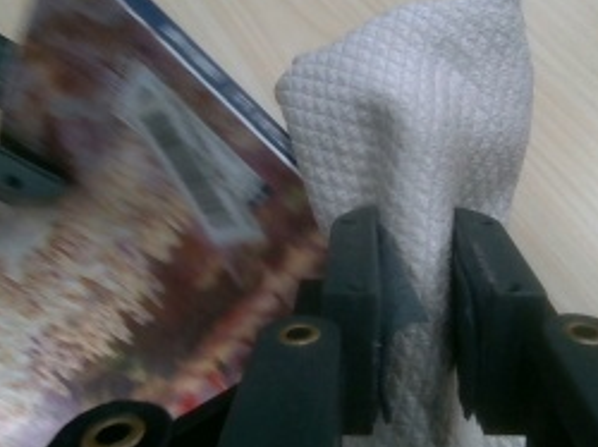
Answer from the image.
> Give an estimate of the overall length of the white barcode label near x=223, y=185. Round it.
0.05 m.
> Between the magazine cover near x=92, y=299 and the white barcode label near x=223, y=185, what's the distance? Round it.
0.07 m.
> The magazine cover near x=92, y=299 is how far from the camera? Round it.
0.16 m.
